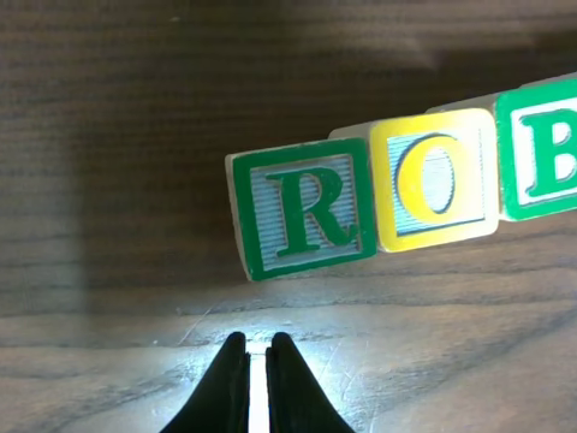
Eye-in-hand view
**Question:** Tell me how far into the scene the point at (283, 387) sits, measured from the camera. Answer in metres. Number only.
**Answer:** 0.070

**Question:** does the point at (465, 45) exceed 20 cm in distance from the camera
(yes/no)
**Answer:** no

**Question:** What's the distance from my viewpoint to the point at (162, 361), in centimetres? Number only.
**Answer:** 11.5

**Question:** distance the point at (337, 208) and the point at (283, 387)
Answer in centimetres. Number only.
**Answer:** 3.9

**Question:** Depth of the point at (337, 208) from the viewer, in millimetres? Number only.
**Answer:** 87

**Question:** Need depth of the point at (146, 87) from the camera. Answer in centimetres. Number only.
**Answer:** 10.2

